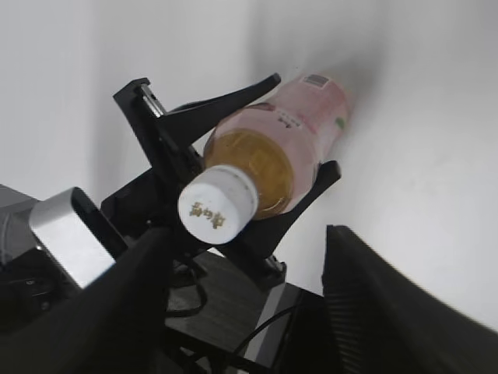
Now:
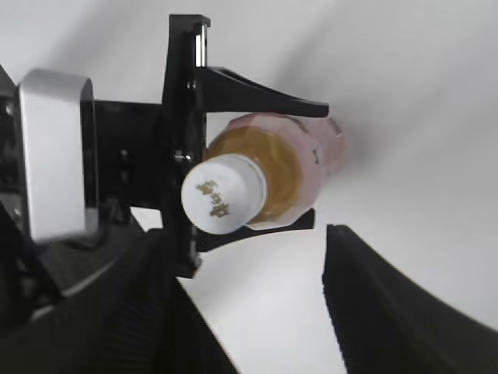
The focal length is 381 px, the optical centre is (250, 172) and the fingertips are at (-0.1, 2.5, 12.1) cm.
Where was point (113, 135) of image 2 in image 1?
[134, 213]
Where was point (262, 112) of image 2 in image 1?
[222, 120]
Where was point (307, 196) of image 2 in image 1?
[299, 160]
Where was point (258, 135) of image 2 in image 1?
[224, 139]
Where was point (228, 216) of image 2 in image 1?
[226, 221]
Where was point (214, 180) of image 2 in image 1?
[196, 200]
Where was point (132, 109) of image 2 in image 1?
[135, 185]
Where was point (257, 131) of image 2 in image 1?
[220, 137]
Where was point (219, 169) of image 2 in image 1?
[193, 190]
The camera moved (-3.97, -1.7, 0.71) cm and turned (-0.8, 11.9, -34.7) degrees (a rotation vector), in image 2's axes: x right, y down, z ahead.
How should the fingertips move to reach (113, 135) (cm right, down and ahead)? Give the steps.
In image 1: (134, 213)
Lens distortion: small
Corrected for the turn = (134, 213) rotated by (0.8, -11.9, 34.7) degrees = (44, 107)
Parallax in x = 44 − 113 = -69 px
Pixels from centre = 44 − 250 = -206 px
Depth = (focal length × move right − pixels from centre × move ahead) / parallax = (381 × (-3.97) − (-206) × 0.71) / (-69) = (-1512.57 − (-146.26)) / (-69) = -1366.31 / (-69) = 19.8 cm
Right of the camera = (x − centre x) × depth / focal length = (113 − 250) × 19.8 / 381 = -7.1 cm
Down from the camera = (y − centre y) × depth / focal length = (135 − 172) × 19.8 / 381 = -1.9 cm
From the fingertips = (right, down, depth) − fingertips = (-7.1, -1.9, 19.8) − (-0.1, 2.5, 12.1) = (-7.0, -4.4, 7.7) cm
Would closing now pinch that exact spot? no
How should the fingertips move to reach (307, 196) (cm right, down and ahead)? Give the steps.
In image 1: (299, 160)
Lens distortion: small
Corrected for the turn = (299, 160) rotated by (0.8, -11.9, 34.7) degrees = (224, 162)
Parallax in x = 224 − 307 = -83 px
Pixels from centre = 224 − 250 = -26 px
Depth = (focal length × move right − pixels from centre × move ahead) / parallax = (381 × (-3.97) − (-26) × 0.71) / (-83) = (-1512.57 − (-18.46)) / (-83) = -1494.11 / (-83) = 18.0 cm
Right of the camera = (x − centre x) × depth / focal length = (307 − 250) × 18.0 / 381 = 2.7 cm
Down from the camera = (y − centre y) × depth / focal length = (196 − 172) × 18.0 / 381 = 1.1 cm
From the fingertips = (right, down, depth) − fingertips = (2.7, 1.1, 18.0) − (-0.1, 2.5, 12.1) = (2.8, -1.4, 5.9) cm
Would closing now pinch that exact spot? no
